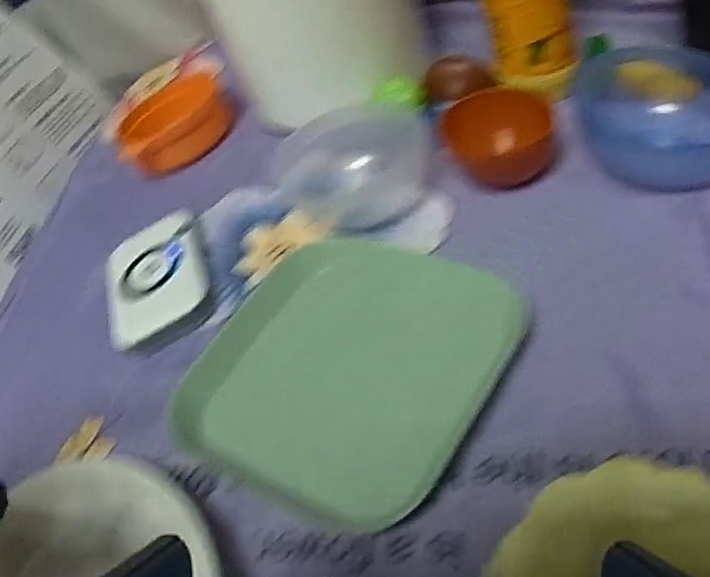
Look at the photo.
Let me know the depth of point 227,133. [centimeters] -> 49.0
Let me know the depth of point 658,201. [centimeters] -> 30.1
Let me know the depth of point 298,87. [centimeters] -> 42.4
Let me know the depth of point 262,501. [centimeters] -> 25.6
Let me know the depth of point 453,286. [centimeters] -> 30.1
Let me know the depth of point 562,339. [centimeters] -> 26.4
